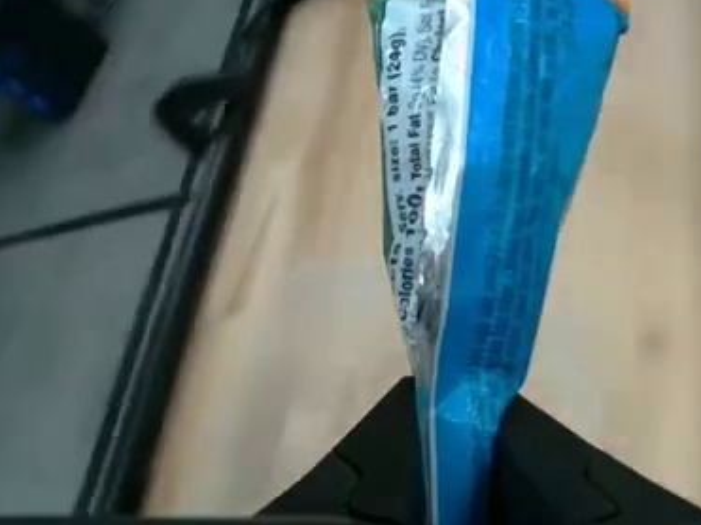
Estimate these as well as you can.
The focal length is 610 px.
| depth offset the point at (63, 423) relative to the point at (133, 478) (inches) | 66.0 |
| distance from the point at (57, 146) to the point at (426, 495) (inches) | 138.3 |
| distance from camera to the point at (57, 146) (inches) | 126.3 |
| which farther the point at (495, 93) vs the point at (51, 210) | point at (51, 210) |
